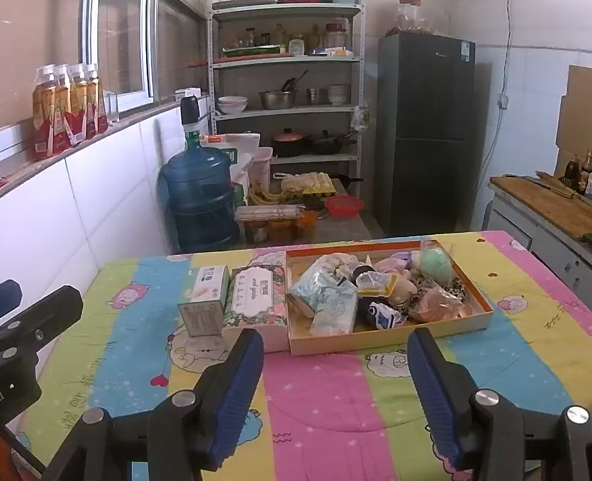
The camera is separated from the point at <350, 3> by 167.5 centimeters.
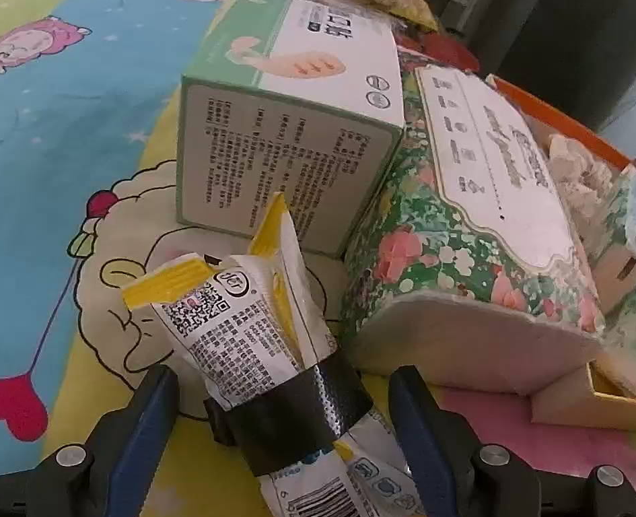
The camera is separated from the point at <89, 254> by 13.2 centimeters.
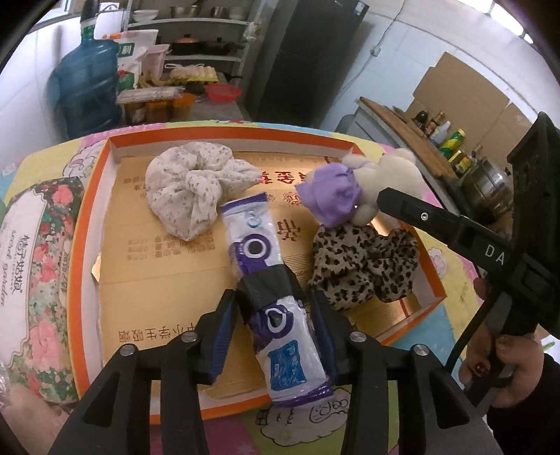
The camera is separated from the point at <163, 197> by 14.3 centimeters.
